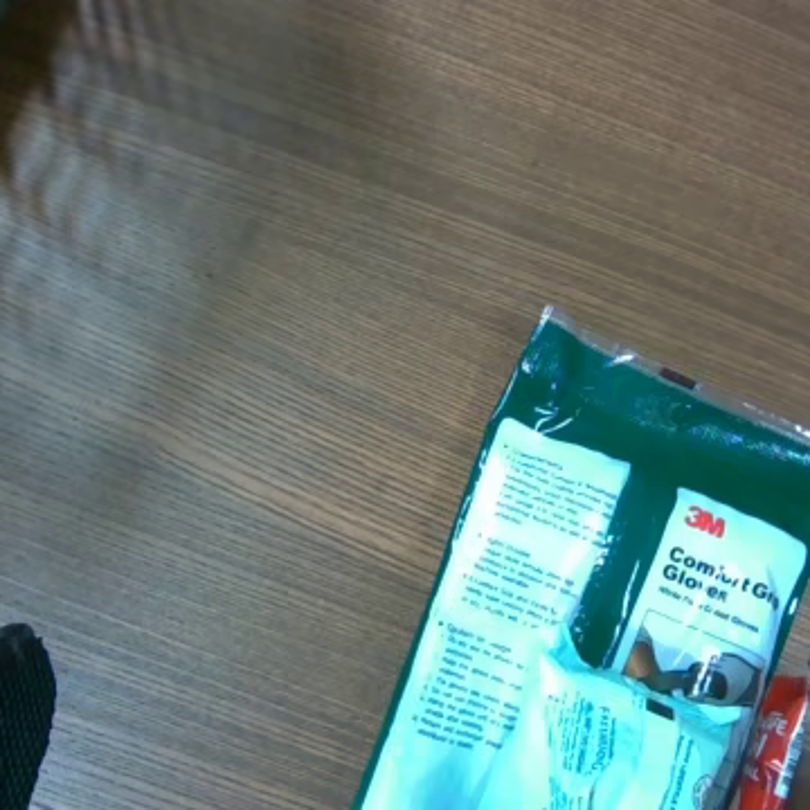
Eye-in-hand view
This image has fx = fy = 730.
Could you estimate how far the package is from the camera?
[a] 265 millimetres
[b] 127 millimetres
[a] 265 millimetres

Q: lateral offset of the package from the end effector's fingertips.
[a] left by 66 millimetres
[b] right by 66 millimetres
[b] right by 66 millimetres

